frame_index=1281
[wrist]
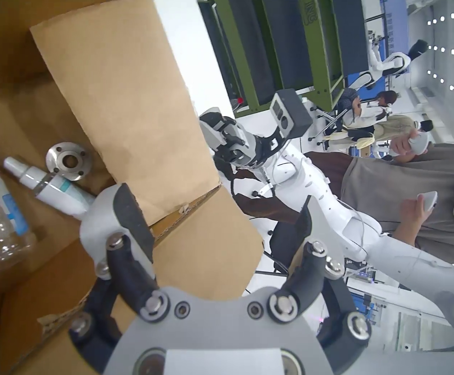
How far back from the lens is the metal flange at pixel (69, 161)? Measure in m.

0.230 metres

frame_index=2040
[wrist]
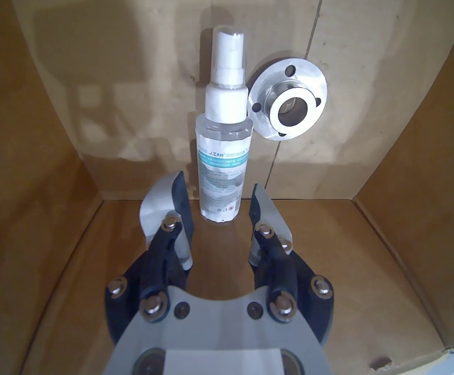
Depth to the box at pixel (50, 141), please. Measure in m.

0.114 metres

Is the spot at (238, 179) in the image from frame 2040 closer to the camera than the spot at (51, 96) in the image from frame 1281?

yes

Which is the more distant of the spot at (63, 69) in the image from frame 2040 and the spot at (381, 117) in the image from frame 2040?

the spot at (381, 117) in the image from frame 2040

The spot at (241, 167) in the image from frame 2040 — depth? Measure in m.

0.127 metres

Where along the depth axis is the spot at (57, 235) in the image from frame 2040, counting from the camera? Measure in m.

0.118 metres

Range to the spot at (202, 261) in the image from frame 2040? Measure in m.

0.139 metres

